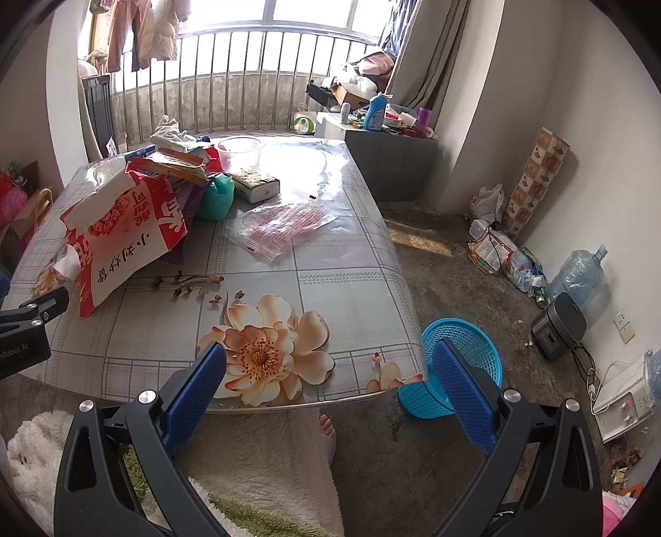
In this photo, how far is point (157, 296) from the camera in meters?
0.217

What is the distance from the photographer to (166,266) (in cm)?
24.5

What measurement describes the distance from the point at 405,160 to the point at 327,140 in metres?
0.796

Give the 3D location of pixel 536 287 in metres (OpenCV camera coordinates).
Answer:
(1.123, 0.075, 1.023)

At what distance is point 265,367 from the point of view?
0.629 ft

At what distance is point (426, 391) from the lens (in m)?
0.506

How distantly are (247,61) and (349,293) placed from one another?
235.9 centimetres

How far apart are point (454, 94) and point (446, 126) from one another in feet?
0.685

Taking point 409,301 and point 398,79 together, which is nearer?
point 409,301

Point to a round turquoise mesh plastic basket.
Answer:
[475, 345]

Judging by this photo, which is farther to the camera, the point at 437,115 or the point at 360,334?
the point at 437,115

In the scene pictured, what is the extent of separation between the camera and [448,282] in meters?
1.002

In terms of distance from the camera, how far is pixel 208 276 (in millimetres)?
247

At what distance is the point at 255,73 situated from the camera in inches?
65.05

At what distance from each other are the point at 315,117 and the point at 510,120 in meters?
1.654

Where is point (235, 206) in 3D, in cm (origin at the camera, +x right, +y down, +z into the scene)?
(-13.0, -9.5, 33.5)

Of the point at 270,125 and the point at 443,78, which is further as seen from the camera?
the point at 270,125

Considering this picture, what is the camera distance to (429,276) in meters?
1.007
